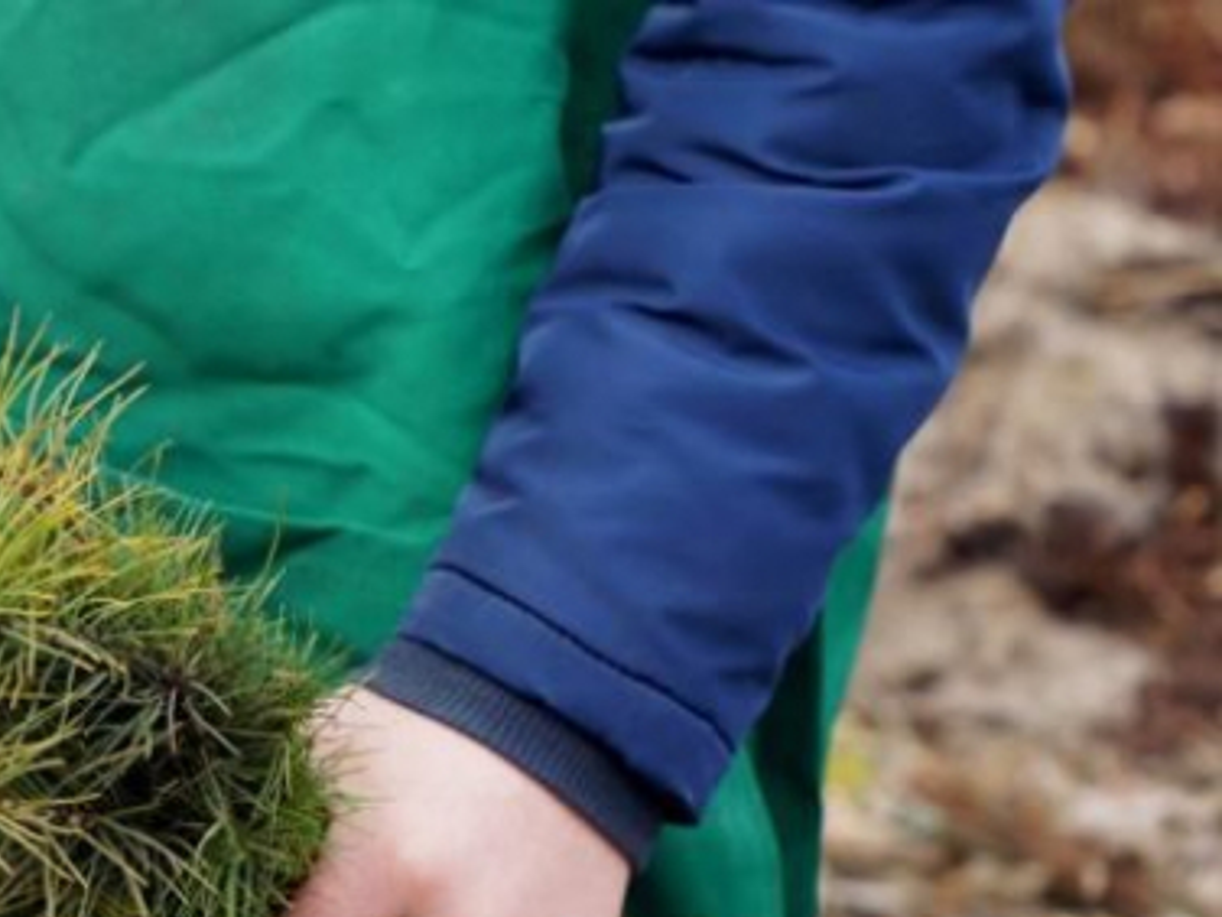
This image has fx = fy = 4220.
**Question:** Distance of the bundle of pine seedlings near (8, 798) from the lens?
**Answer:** The bundle of pine seedlings near (8, 798) sits 90.6cm from the camera.

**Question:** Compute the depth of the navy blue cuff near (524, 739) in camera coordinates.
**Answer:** The camera is separated from the navy blue cuff near (524, 739) by 97.6cm.

